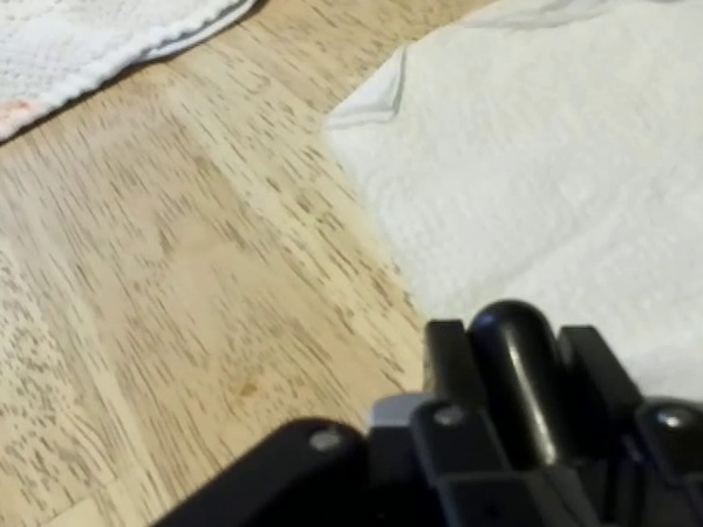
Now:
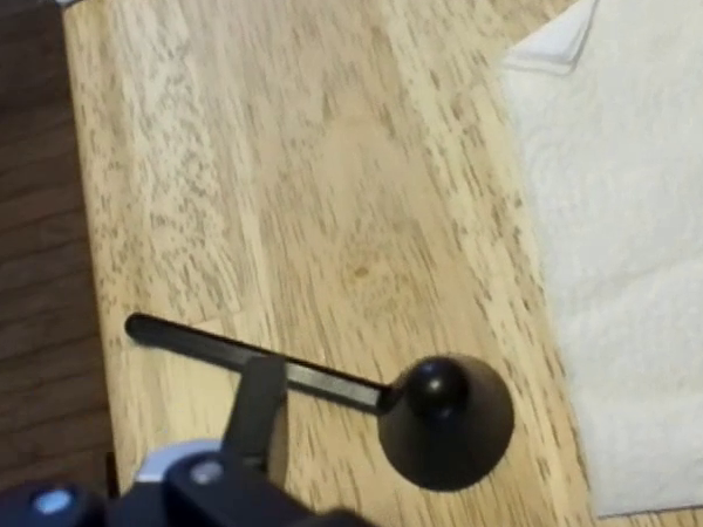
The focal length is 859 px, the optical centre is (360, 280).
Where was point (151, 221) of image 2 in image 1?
out of view
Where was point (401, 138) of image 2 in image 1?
[254, 246]
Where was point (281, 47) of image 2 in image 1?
[102, 202]
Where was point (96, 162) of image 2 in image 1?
out of view
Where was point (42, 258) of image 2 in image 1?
out of view
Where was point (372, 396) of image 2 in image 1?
hidden
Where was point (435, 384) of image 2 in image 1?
hidden
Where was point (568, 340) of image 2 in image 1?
hidden
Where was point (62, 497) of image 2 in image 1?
on the gripper
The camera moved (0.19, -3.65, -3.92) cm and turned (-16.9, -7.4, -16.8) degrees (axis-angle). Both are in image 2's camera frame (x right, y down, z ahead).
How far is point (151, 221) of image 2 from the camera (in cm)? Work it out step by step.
In image 1: out of view, so can't triangulate
Estimated depth ≈ 25.8 cm
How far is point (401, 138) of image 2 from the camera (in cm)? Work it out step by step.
In image 1: (254, 246)
Lens distortion: small
Corrected for the turn = (254, 246) rotated by (16.9, 7.4, 16.8) degrees = (415, -29)
Shift in y = -29 − 138 = -167 px
Pixels from centre = -29 − 280 = -309 px
Depth = (focal length × move down − pixels from centre × move ahead) / shift = (859 × (-3.65) − (-309) × (-3.92)) / (-167) = (-3135.35 − 1211.28) / (-167) = -4346.63 / (-167) = 26.0 cm
